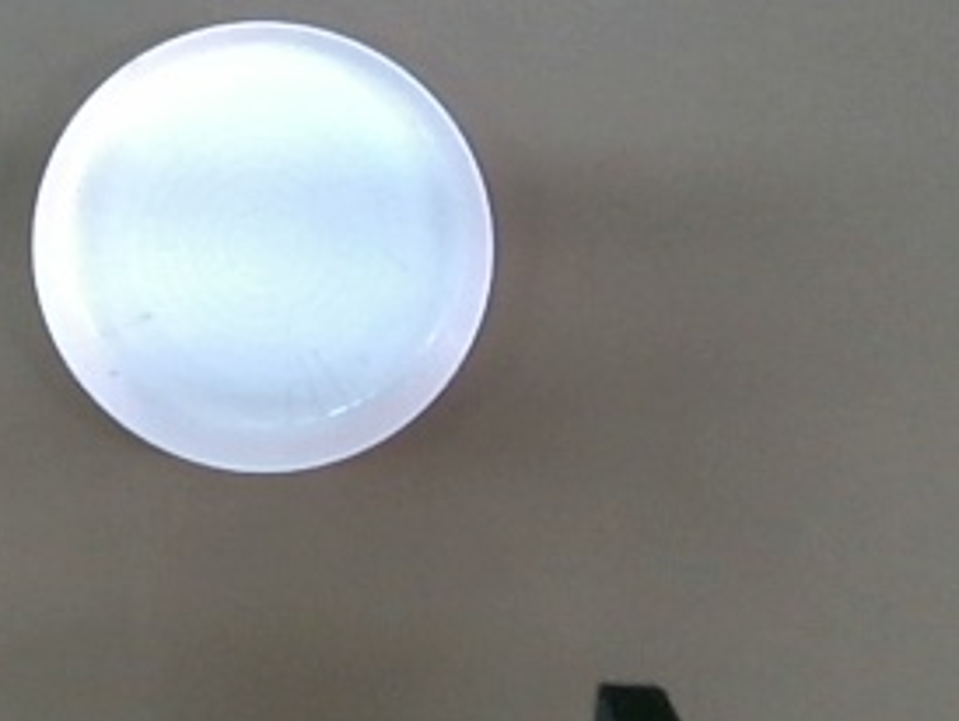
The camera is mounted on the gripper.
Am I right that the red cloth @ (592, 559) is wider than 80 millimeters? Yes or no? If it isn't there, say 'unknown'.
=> unknown
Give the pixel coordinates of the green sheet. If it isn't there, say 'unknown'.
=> unknown
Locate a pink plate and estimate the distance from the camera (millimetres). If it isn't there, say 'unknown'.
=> (264, 250), 558 millimeters
